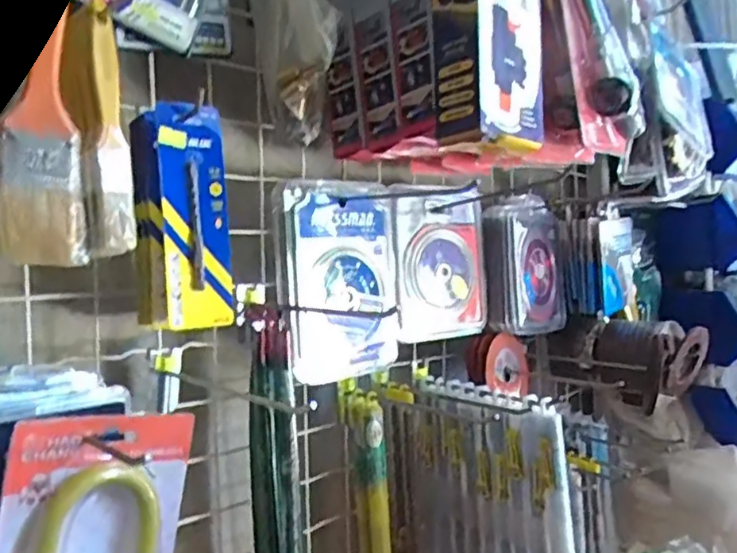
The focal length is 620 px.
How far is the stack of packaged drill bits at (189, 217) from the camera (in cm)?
47.9
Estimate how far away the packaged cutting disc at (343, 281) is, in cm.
63.0
